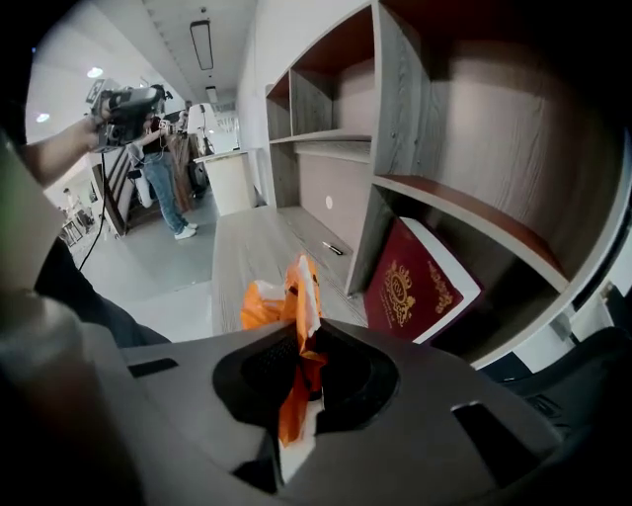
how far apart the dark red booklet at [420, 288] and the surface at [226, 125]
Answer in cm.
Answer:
612.1 cm
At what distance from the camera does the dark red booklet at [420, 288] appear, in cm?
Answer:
14.6 cm
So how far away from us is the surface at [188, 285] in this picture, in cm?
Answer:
86.1 cm
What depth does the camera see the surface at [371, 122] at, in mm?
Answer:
274 mm
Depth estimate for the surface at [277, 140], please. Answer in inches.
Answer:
18.9 in
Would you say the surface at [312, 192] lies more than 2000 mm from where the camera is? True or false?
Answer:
false
